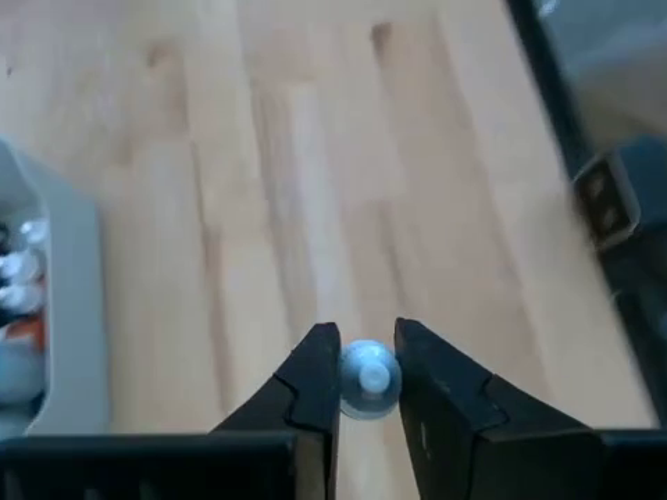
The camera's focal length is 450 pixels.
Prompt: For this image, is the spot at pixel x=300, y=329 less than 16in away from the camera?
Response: yes

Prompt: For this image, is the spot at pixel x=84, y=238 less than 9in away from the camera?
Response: no

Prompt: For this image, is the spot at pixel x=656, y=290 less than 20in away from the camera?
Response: yes

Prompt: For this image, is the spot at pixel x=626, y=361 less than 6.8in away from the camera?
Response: no

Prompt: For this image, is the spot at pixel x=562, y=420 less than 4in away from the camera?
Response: yes

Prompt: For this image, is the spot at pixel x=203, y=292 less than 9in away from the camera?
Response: no

